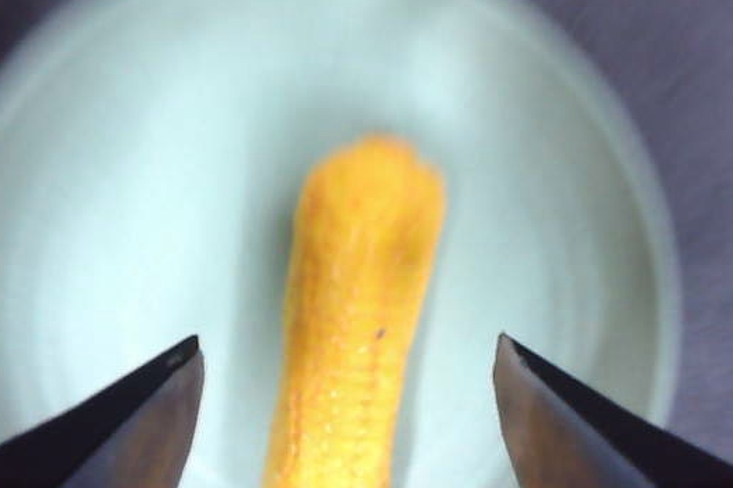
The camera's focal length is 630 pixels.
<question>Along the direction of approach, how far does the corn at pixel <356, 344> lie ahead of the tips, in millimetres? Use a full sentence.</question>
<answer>The along-axis distance from the fingertips to the corn at pixel <356, 344> works out to 22 millimetres.</answer>
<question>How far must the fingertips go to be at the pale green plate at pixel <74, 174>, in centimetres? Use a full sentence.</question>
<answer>The pale green plate at pixel <74, 174> lies roughly 9.9 centimetres from the fingertips.</answer>
